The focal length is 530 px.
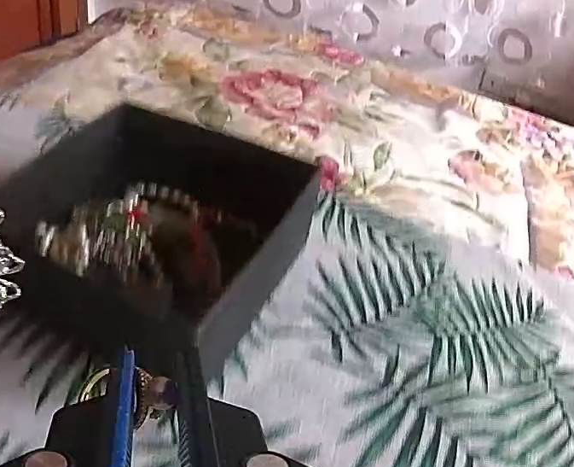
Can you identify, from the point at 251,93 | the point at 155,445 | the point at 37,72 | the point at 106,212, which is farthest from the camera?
the point at 251,93

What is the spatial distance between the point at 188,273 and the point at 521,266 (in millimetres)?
219

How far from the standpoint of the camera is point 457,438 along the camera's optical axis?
224 mm

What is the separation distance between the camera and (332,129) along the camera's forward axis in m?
1.032

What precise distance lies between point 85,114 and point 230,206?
709mm

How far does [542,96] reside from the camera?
1880 mm

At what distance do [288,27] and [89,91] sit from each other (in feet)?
4.206

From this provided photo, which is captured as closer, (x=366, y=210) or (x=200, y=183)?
(x=200, y=183)

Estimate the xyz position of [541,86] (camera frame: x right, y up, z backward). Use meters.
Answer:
(1.039, 0.558, -1.860)

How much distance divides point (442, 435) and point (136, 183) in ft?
0.747

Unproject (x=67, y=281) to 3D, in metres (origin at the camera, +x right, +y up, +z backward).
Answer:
(-0.086, -0.019, -0.194)

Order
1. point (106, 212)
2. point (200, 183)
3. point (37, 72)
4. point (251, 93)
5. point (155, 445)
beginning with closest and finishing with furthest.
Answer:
point (155, 445) < point (106, 212) < point (200, 183) < point (37, 72) < point (251, 93)

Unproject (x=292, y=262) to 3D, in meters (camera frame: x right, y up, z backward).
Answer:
(0.003, -0.015, -0.283)

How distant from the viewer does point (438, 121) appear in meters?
1.156

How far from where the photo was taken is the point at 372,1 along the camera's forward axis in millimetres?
1881

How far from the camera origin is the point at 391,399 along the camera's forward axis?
9.29 inches

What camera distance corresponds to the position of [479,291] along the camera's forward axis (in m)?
0.303

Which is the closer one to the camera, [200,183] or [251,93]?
[200,183]

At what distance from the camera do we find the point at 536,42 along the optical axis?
1.770 meters

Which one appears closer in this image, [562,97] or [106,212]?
[106,212]

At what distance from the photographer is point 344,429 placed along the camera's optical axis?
220 millimetres

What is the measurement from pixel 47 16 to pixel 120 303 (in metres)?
1.321

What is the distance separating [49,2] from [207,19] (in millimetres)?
435
